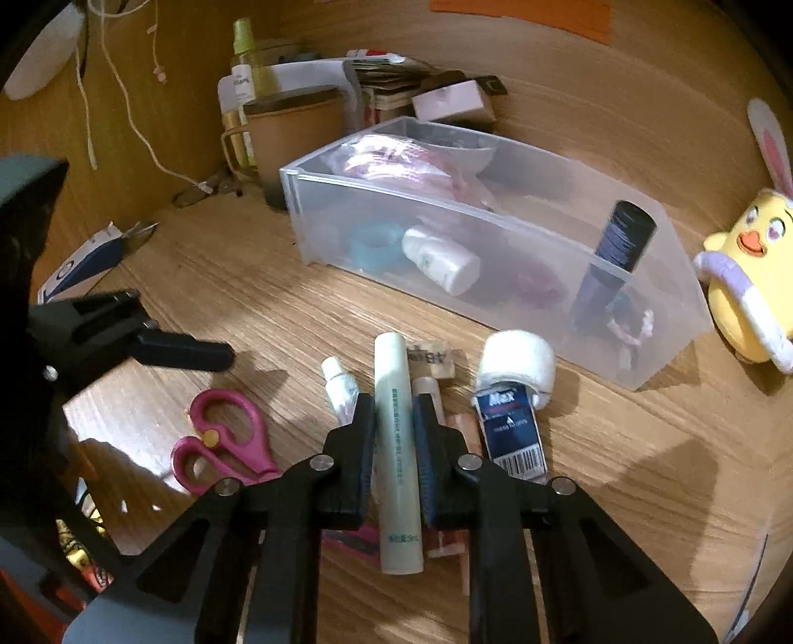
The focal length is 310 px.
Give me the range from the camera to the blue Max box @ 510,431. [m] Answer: Roughly 0.125 m from the viewpoint.
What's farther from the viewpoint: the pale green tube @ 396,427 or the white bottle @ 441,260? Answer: Looks like the white bottle.
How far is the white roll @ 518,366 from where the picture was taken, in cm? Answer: Maybe 12.3 cm.
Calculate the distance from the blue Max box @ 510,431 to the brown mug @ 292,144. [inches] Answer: They're about 10.2 in apart.
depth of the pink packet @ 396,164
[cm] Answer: It's about 13.9 cm away.
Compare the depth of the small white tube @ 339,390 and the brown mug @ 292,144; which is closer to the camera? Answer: Pretty sure it's the small white tube.
